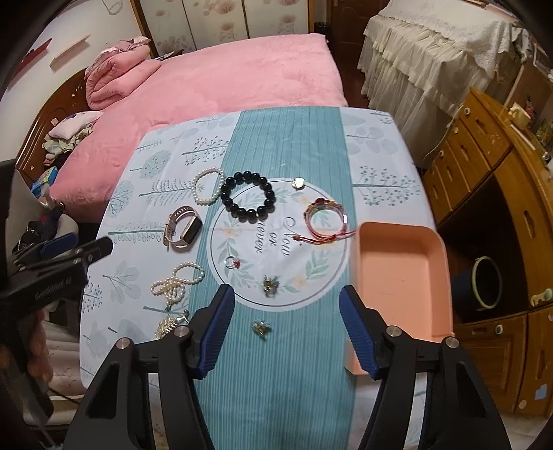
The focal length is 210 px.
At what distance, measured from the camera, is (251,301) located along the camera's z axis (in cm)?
26.1

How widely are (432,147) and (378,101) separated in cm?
60.4

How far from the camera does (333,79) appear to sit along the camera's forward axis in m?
0.72

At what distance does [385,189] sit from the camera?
31.6 centimetres

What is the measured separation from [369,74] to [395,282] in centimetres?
185.1

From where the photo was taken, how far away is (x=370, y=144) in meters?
0.36

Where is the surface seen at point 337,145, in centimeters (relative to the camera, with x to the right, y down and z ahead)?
(9.6, -17.3, 36.2)

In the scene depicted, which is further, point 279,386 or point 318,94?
point 318,94

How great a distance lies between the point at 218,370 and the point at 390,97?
1.59m

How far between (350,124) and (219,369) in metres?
0.49

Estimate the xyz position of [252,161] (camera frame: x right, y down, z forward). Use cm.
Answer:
(-6.0, -13.8, 35.9)

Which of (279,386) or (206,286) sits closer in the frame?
(279,386)

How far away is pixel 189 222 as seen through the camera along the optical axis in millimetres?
291

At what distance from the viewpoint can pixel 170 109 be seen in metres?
0.73

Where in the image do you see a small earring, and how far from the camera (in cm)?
(261,327), 24.0 cm

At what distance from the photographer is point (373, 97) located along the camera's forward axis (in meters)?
1.25

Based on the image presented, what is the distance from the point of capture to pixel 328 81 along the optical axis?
0.70 meters

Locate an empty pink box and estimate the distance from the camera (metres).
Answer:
[401, 277], 0.257 metres

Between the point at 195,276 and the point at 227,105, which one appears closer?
the point at 195,276
